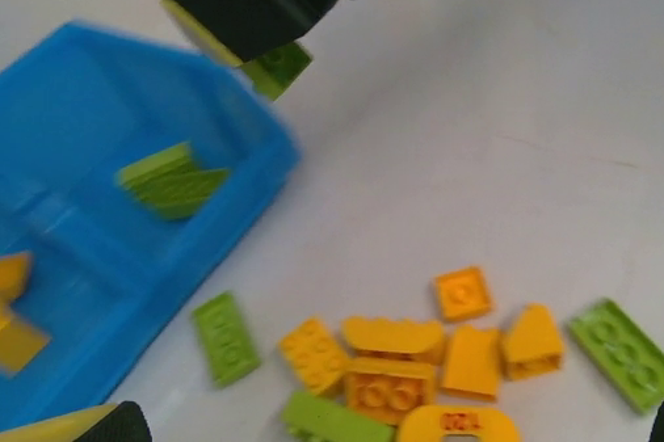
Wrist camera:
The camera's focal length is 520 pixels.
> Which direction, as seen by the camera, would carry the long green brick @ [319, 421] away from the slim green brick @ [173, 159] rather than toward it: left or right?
right
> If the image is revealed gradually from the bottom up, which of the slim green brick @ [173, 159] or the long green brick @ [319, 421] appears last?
the slim green brick
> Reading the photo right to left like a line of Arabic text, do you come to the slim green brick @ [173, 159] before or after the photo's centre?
after
